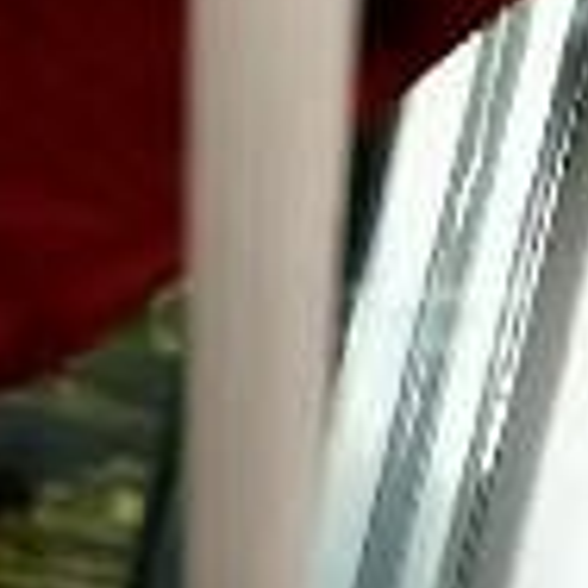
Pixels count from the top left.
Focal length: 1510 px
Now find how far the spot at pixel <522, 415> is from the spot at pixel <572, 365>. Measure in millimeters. 14
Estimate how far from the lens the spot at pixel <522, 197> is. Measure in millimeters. 296
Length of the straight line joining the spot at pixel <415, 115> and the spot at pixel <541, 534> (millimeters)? 85
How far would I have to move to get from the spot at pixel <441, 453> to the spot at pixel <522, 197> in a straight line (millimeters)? 52
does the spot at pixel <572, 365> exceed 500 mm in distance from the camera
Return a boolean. False
